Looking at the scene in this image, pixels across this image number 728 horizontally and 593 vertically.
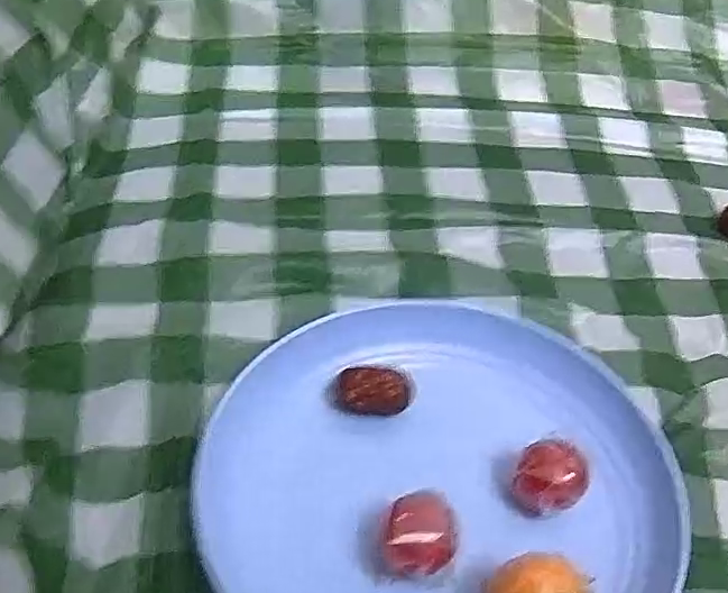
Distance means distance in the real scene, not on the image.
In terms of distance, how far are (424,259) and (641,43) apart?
0.28 meters

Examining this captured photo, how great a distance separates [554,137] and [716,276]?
0.14 m

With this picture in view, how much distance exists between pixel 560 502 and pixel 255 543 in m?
0.12

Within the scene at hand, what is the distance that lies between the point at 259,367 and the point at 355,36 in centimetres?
31.3

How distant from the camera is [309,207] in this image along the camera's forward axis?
1.514ft

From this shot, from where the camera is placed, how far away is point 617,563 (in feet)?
1.02

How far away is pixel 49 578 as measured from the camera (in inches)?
10.90

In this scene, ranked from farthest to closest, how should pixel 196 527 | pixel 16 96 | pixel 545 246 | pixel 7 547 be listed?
pixel 545 246 → pixel 16 96 → pixel 196 527 → pixel 7 547

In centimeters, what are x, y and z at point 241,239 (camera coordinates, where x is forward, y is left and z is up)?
(43.6, 6.3, 3.1)

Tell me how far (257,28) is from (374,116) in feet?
0.38

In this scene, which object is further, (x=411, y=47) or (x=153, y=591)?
(x=411, y=47)

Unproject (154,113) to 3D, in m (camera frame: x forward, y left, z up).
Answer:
(0.525, 0.132, 0.123)

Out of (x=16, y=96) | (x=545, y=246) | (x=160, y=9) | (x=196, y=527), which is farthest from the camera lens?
(x=160, y=9)

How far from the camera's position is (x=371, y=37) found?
572 mm

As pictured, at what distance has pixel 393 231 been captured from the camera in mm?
451

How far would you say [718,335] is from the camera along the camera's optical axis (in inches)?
16.48

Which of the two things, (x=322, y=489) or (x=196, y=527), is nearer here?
(x=196, y=527)

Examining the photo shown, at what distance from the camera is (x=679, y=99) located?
1.862 ft

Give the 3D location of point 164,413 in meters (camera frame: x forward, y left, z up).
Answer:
(0.353, 0.087, -0.050)

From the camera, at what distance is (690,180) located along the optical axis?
0.51m

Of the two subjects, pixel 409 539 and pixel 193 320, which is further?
pixel 193 320

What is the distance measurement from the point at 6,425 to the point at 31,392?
0.03 metres

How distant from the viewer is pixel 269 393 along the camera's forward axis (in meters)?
0.35
